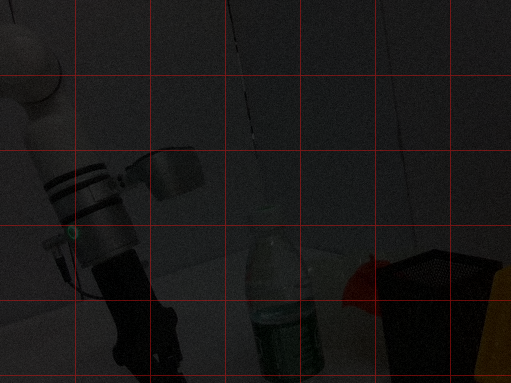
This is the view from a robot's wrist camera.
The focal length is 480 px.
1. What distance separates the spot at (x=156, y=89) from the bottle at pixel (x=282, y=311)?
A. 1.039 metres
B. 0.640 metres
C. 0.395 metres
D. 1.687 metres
B
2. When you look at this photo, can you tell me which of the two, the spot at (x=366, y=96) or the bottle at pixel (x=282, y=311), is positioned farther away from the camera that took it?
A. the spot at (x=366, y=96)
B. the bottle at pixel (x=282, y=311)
A
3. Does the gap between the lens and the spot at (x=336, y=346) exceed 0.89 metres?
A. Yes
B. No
B
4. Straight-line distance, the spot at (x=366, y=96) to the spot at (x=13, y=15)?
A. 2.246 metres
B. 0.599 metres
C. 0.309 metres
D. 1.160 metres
B
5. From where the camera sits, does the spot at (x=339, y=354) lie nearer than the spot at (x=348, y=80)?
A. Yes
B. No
A
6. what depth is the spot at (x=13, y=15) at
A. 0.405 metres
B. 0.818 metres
B
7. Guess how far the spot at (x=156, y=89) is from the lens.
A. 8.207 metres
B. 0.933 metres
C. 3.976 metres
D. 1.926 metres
B
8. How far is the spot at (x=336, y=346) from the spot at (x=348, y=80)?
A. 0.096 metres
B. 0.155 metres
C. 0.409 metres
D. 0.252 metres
C
